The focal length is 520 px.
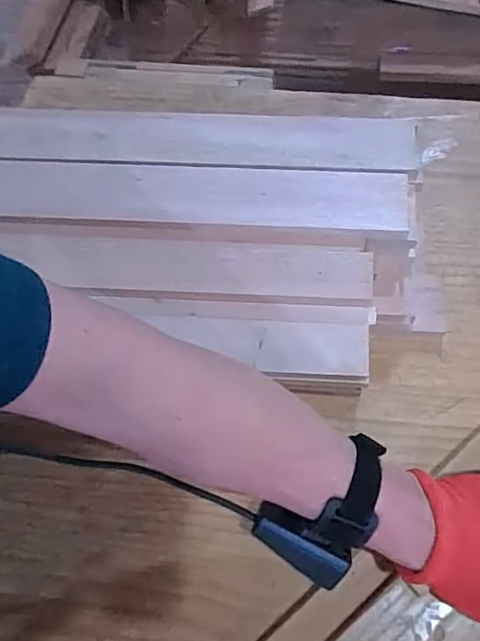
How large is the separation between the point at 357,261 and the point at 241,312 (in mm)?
108

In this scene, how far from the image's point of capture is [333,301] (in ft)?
1.40

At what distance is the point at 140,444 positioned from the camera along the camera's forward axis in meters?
0.31

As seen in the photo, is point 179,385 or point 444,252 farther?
point 444,252

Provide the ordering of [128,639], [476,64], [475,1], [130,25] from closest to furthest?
[128,639]
[475,1]
[476,64]
[130,25]

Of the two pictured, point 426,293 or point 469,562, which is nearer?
point 469,562

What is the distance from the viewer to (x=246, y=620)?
412 millimetres

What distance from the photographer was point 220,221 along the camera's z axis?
45.5cm

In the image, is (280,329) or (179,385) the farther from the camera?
(280,329)

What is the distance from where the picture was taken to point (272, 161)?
0.46 m

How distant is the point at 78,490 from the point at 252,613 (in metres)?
0.17

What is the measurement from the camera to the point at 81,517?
17.96 inches

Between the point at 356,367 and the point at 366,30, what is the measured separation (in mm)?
756

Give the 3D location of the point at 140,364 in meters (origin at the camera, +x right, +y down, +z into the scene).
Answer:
(-0.050, 0.022, 0.286)

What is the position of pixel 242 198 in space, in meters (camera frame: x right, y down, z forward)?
(0.005, -0.110, 0.459)

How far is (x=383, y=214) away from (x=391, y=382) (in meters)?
0.15

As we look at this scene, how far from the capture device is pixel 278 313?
0.43 meters

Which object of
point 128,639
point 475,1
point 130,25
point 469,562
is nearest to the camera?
point 469,562

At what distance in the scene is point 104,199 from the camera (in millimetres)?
468

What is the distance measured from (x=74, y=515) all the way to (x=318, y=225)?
1.027 feet

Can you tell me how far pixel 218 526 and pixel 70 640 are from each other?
0.13m

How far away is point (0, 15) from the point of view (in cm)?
99.9

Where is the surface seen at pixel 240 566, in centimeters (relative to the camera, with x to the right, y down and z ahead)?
(0.4, 19.2, 42.7)
